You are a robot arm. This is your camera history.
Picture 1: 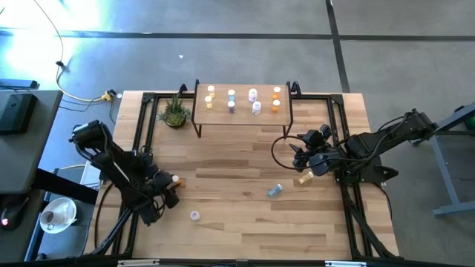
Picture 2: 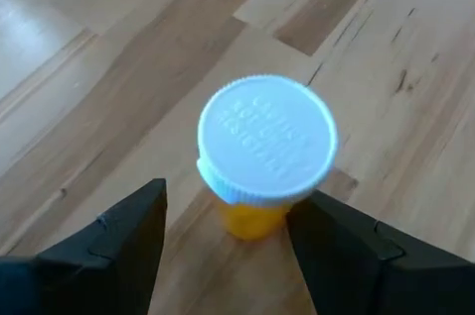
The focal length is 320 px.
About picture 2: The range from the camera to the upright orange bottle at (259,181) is 5.8 centimeters.
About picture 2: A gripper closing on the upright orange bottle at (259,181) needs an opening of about 2.8 centimeters.
